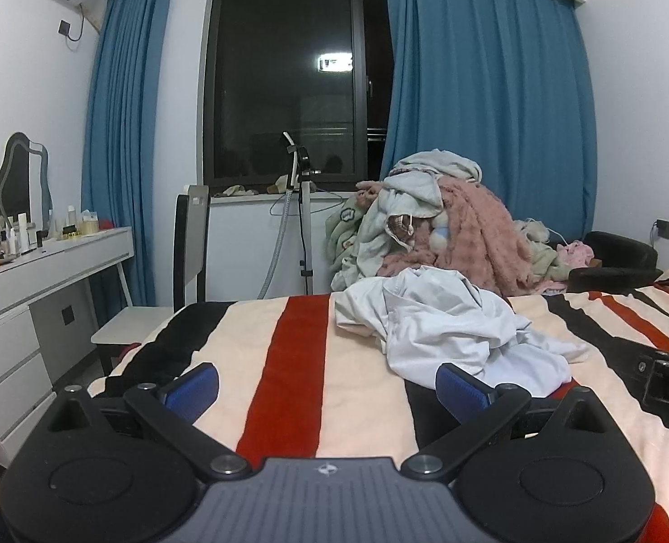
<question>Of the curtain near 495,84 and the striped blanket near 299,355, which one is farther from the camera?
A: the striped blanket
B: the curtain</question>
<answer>B: the curtain</answer>
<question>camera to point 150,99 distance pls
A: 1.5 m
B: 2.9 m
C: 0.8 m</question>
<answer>A: 1.5 m</answer>
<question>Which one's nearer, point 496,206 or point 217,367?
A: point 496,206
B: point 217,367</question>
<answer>B: point 217,367</answer>
